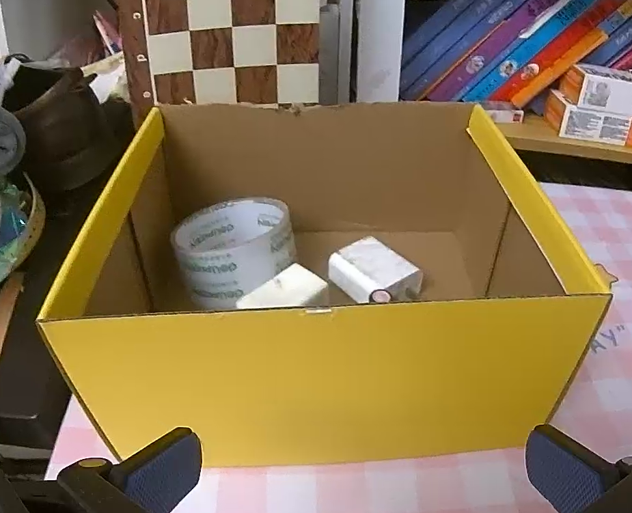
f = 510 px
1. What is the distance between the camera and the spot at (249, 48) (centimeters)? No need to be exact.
34 centimeters
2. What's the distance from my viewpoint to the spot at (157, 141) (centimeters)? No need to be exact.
34 centimeters
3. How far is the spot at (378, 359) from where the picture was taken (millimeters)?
201 millimeters
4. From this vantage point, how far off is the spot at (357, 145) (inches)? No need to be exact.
15 inches
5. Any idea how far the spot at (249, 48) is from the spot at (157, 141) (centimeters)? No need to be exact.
9 centimeters
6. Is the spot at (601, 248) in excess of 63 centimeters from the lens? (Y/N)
N
